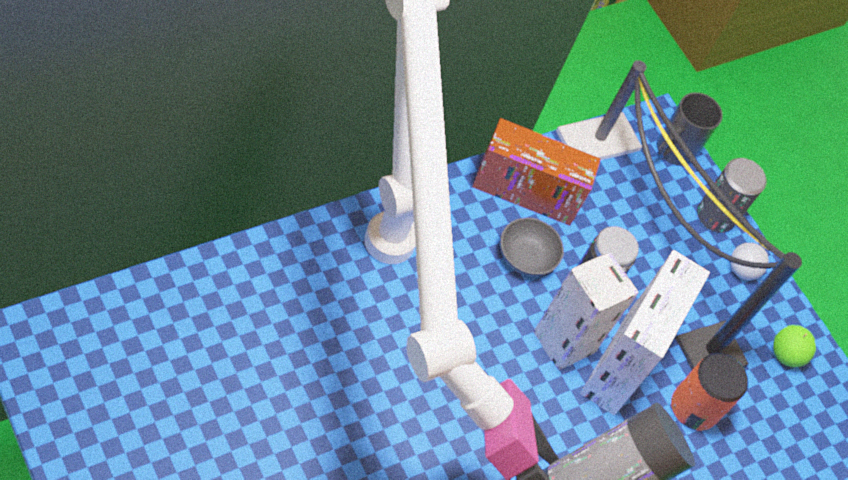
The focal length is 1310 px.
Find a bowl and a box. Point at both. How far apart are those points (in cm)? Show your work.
Bowl: at (531, 246), depth ≈ 197.2 cm
Box: at (645, 333), depth ≈ 171.1 cm
Offset across the image ≈ 16.9 cm
Depth offset = 197.2 − 171.1 = 26.1 cm
Straight-line distance = √(offset across the image² + depth offset²) = √(16.9² + 26.1²) = 31.1 cm
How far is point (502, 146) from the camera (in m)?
1.929
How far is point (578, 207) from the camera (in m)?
1.965
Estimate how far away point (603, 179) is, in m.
2.069
